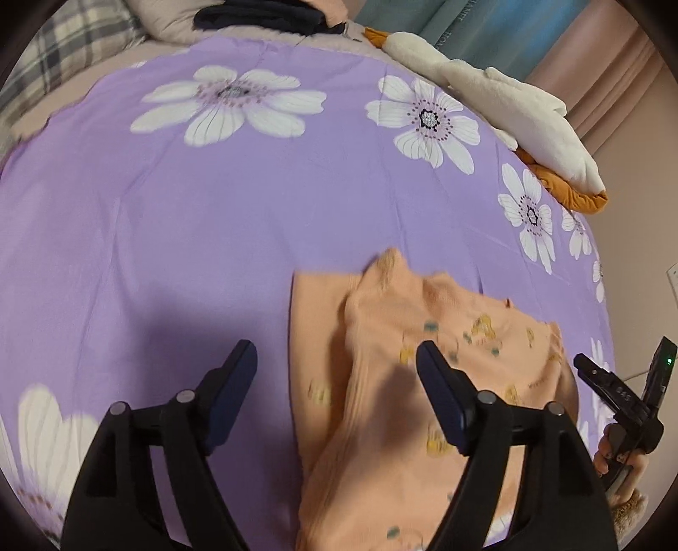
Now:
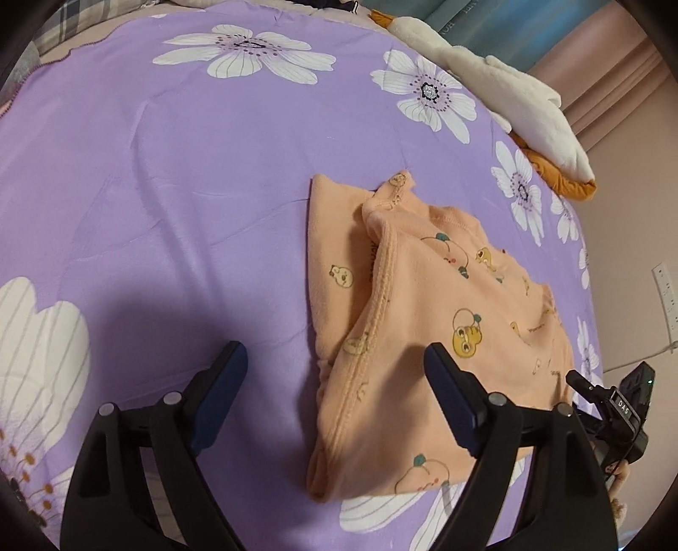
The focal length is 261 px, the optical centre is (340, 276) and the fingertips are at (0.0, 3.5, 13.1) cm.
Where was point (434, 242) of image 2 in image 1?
[421, 334]
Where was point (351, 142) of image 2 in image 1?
[340, 210]
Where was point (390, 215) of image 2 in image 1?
[376, 310]
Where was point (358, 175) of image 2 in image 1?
[346, 252]
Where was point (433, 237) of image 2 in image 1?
[420, 328]
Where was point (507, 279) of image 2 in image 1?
[507, 343]
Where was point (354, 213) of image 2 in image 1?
[337, 311]
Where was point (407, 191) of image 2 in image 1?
[398, 270]
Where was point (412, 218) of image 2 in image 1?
[401, 305]
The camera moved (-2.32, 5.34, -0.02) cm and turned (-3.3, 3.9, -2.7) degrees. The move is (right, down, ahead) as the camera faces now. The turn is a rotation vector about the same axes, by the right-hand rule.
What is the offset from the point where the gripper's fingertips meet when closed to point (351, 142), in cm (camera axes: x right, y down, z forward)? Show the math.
Match in image 1: (340, 210)
Lens distortion: too large to triangulate
Depth ≈ 22.0 cm
Right of the camera ≈ 1.1 cm
Down from the camera ≈ -12.5 cm
From the fingertips = (right, down, depth) - fingertips = (1.1, -12.5, 22.0) - (0.0, 3.5, 13.1) = (1.1, -16.0, 8.9) cm
Between the fingers? no
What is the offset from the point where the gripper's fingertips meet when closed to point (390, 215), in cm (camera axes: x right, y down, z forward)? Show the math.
Match in image 1: (376, 310)
Lens distortion: small
Without the rotation = (376, 310) rotated by (3.3, -3.9, 2.7) degrees = (357, 296)
Disparity in y = 296 - 215 = 81 px
Pixels from centre = 296 - 276 = 20 px
Depth = (focal length * move down - pixels from centre * move ahead) / disparity = (261 * 5.34 - 20 * (-0.02)) / 81 = (1393.74 - (-0.4)) / 81 = 1394.14 / 81 = 17.2 cm
Right of the camera ≈ 3.5 cm
Down from the camera ≈ -4.2 cm
From the fingertips = (right, down, depth) - fingertips = (3.5, -4.2, 17.2) - (0.0, 3.5, 13.1) = (3.5, -7.7, 4.1) cm
Between the fingers? no
